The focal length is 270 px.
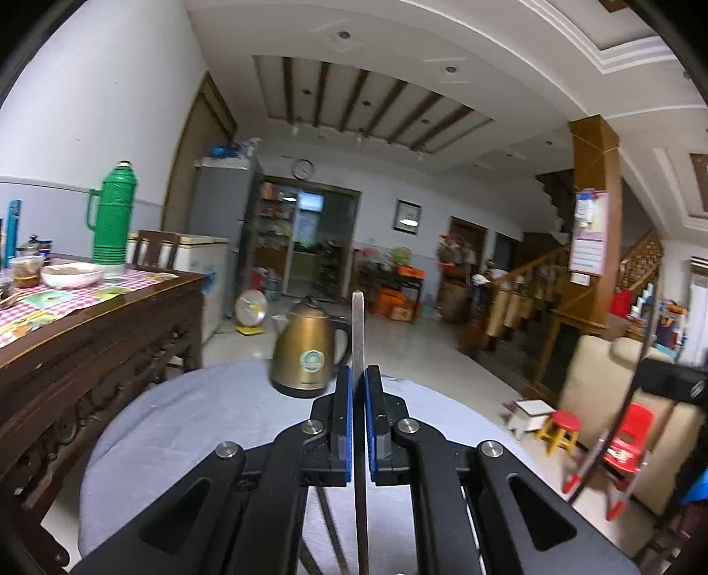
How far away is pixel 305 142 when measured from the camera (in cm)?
403.5

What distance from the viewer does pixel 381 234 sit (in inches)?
186.17

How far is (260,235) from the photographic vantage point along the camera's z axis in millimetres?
4380

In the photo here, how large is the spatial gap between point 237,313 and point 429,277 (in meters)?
3.665

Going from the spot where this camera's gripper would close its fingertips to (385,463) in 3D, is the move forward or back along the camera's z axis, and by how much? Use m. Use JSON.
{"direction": "back", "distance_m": 0.064}

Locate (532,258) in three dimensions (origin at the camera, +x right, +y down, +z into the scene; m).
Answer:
(3.837, -0.970, 4.824)

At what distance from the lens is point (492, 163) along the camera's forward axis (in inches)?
144.56

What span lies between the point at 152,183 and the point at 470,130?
351.6 cm

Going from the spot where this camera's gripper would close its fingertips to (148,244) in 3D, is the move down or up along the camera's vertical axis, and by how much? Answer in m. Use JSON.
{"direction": "up", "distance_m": 0.350}

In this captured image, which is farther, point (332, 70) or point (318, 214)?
point (318, 214)

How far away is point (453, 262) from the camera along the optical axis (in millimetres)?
5052

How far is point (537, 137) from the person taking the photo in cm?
233.5

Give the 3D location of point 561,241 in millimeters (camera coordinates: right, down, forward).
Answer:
(4046, -1217, 4022)

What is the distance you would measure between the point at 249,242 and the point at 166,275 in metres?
2.652

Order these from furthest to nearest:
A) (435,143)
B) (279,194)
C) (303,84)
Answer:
(279,194) → (435,143) → (303,84)

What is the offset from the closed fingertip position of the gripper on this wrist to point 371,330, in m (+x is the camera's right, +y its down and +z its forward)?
(0.246, 0.314, 3.411)

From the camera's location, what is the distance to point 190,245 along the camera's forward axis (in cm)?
141.4

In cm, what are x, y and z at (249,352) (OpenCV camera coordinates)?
(-86.9, 40.7, 214.9)

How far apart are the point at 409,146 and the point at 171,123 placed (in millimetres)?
3396

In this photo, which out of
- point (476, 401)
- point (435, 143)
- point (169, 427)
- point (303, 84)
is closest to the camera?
point (169, 427)

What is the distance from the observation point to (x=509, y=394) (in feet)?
7.093

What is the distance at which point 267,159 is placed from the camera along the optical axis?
4053mm

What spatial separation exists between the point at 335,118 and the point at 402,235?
2398 millimetres

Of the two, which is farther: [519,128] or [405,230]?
[405,230]

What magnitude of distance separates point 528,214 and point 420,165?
2.656m

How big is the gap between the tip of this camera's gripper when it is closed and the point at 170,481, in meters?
0.377

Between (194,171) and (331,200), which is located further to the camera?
(331,200)
